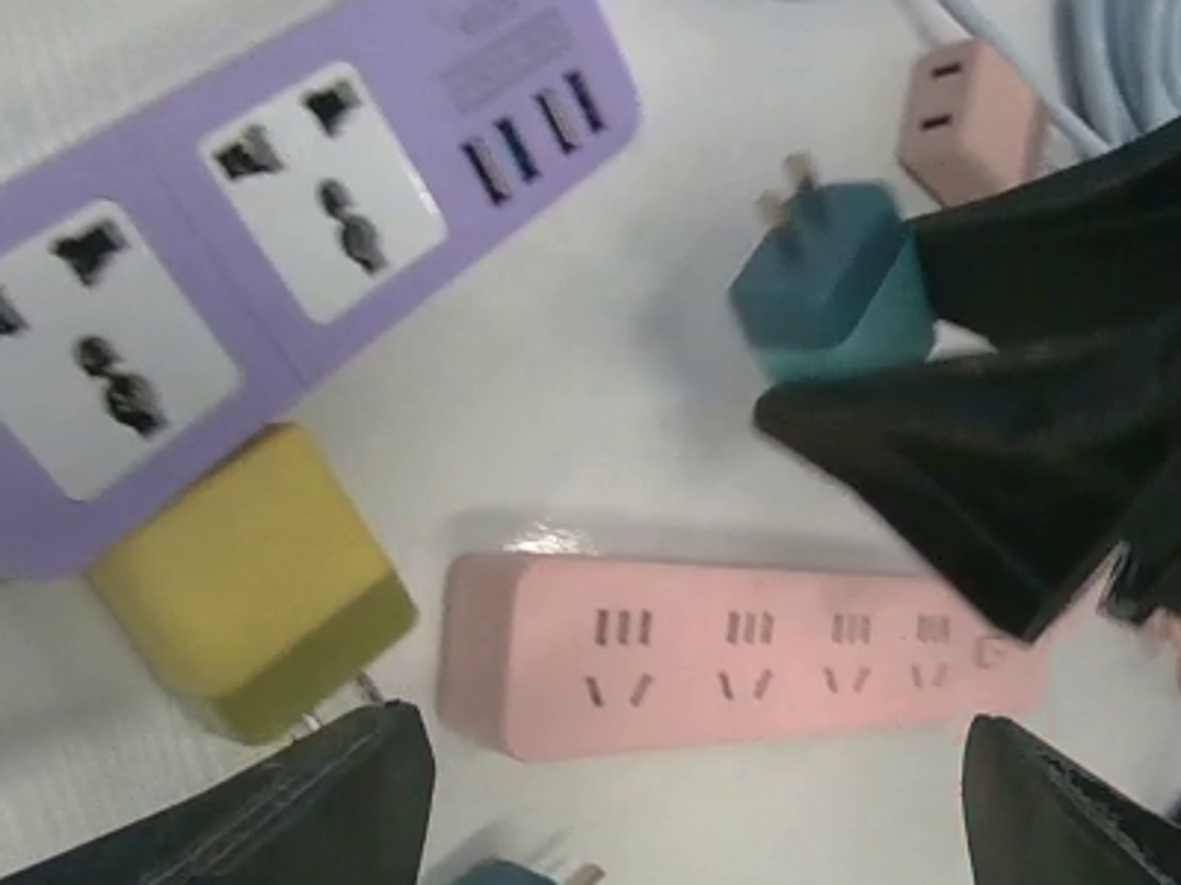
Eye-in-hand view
Operator: How far should the jaws open to grab the teal plug at pixel [830, 288] in cm?
Robot: 4.1 centimeters, roughly.
Operator: How much distance separates the camera from the teal plug at pixel [830, 288] in cm?
Robot: Approximately 23.6 centimeters.
Operator: How long would a straight line from the teal plug at pixel [830, 288] to the purple power strip at pixel [28, 406] be in cm?
Robot: Estimated: 14.5 centimeters.
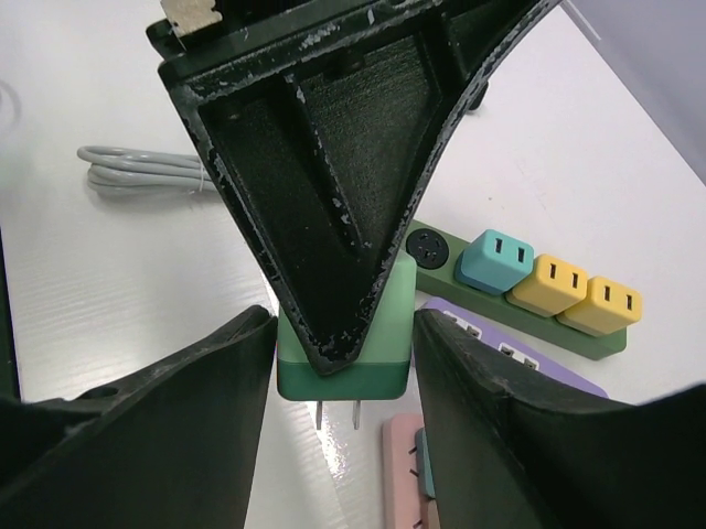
Operator: How much distance separates the camera from the yellow plug at pixel [611, 308] in cm?
Robot: Approximately 30.4 centimeters.
Operator: How long would a straight line from the teal plug at pixel [496, 261] to the yellow plug at pixel [611, 308] be in cm?
Robot: Estimated: 8.9 centimeters.
